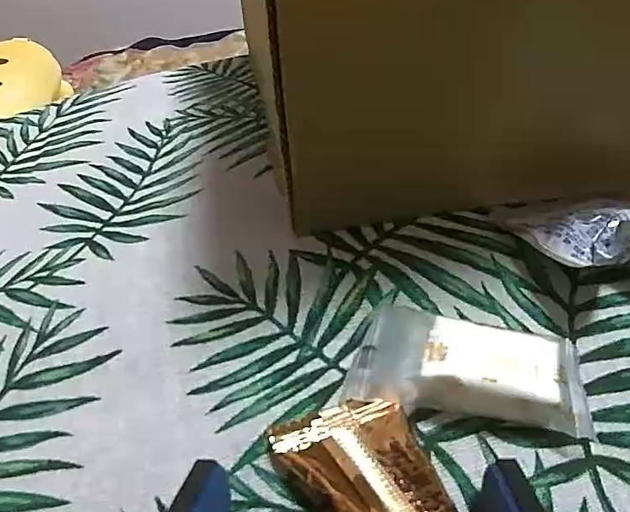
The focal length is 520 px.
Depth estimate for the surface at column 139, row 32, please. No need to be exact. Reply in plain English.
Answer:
Roughly 176cm from the viewpoint.
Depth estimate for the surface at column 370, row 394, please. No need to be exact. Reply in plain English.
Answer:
Roughly 13cm from the viewpoint.
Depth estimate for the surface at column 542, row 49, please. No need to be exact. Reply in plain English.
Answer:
Roughly 15cm from the viewpoint.
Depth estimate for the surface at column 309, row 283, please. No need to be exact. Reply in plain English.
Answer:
Roughly 17cm from the viewpoint.
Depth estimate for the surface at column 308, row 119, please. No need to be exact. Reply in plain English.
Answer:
Roughly 16cm from the viewpoint.
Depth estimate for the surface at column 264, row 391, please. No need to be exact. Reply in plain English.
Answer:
Roughly 14cm from the viewpoint.
